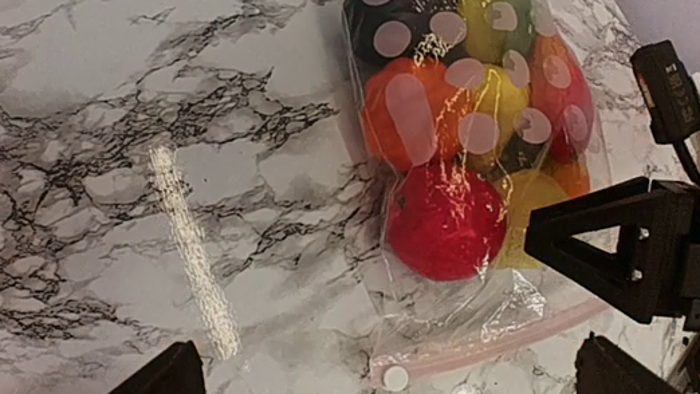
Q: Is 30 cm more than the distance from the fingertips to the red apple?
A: Yes
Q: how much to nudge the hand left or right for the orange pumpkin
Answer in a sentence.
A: Measured sideways from the fingers, the position of the orange pumpkin is 1.1 cm to the right.
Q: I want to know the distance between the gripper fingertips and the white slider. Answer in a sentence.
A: The distance separating the white slider from the fingertips is 20.7 cm.
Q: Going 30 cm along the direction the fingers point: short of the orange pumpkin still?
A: No
